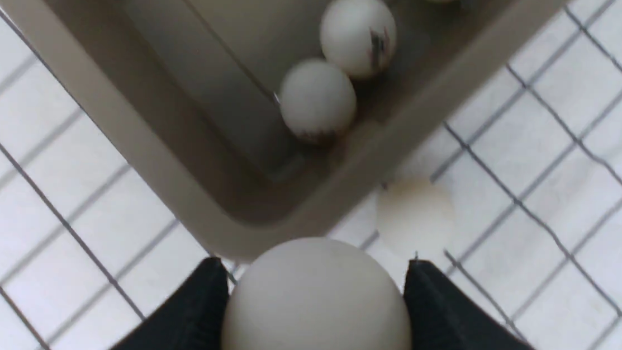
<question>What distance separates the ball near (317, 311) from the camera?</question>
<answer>I'd say 9.7 centimeters.</answer>
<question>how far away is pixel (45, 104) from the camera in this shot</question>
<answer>The depth is 27.5 centimeters.</answer>
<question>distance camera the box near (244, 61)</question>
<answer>It's about 27.5 centimeters away.</answer>
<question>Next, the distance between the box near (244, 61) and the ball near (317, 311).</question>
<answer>Around 20.3 centimeters.</answer>
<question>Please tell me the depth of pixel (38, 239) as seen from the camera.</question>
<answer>It's about 26.8 centimeters away.</answer>
